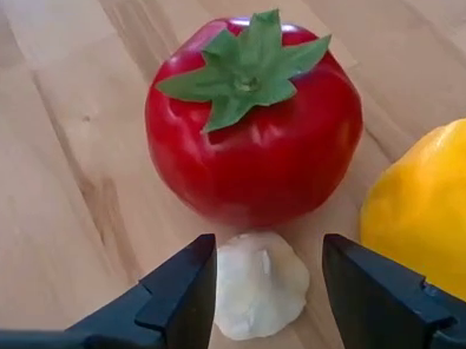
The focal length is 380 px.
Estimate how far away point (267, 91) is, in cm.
9.7
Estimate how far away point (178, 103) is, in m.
0.105
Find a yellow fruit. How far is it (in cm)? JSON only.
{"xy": [458, 205], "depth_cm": 10.5}
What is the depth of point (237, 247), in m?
0.126
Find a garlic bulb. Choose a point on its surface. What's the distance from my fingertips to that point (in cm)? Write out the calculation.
Where the fingertips would meet: at (272, 258), depth ≈ 11.0 cm
Garlic bulb: at (263, 275), depth ≈ 11.9 cm
Ahead = object depth − fingertip depth = 11.9 − 11.0 = 0.9 cm
Right of the fingertips ≈ -0.2 cm
Down from the fingertips ≈ 0.7 cm
Straight-line distance = √(ahead² + right² + down²) = √(0.9² + (-0.2)² + 0.7²) = 1.2 cm
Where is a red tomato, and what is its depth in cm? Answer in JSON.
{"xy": [253, 171], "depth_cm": 10.1}
